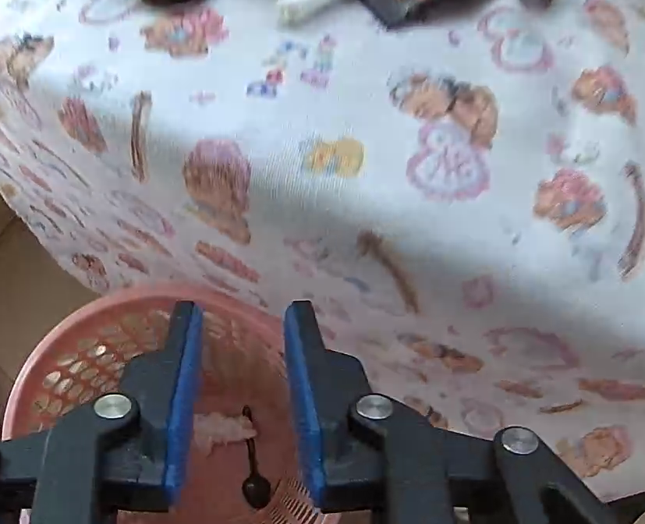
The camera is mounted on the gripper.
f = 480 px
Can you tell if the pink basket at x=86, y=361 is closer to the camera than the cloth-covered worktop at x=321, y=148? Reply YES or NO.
NO.

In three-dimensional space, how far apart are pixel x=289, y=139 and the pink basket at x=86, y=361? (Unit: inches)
Somewhere around 12.0 in.

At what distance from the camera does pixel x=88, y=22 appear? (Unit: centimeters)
It's about 16.0 cm away.

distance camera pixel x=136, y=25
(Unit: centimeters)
Roughly 16.0 cm.

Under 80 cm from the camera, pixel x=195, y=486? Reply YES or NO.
YES.

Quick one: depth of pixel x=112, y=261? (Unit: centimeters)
Approximately 40.5 cm.

